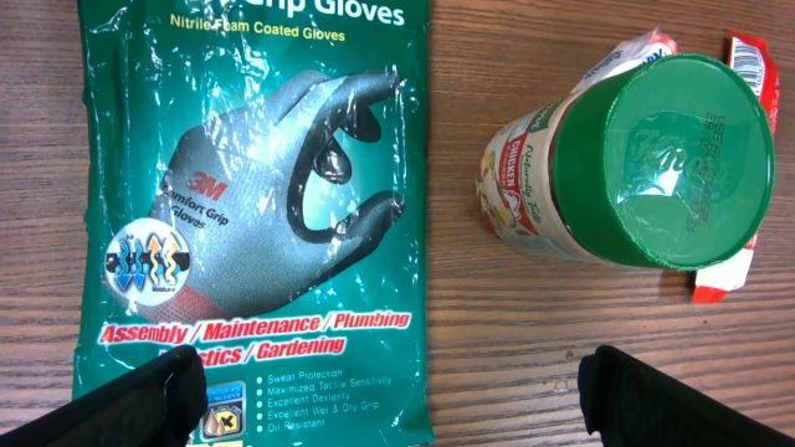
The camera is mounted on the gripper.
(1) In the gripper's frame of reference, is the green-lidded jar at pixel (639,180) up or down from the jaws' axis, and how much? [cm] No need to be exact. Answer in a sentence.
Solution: For the arm to point straight at the green-lidded jar at pixel (639,180), its up/down shift in the gripper's own frame is 3 centimetres up.
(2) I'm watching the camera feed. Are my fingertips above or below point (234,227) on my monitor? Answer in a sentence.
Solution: The fingertips appear below point (234,227) in the 2D image.
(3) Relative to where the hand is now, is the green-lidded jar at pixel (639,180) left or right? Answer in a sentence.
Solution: With the gripper as reference, the green-lidded jar at pixel (639,180) sits to the right.
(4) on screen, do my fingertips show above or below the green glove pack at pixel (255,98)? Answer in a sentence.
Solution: The fingertips appear below the green glove pack at pixel (255,98) in the picture.
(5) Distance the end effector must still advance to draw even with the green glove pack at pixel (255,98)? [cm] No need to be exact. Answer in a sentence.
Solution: To be level with the green glove pack at pixel (255,98), the gripper must still advance 9 centimetres.
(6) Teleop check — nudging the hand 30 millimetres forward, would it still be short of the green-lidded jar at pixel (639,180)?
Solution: yes
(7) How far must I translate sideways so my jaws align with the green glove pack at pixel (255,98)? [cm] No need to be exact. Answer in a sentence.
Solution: To line the gripper up with the green glove pack at pixel (255,98), it needs to move 5 centimetres to the left.
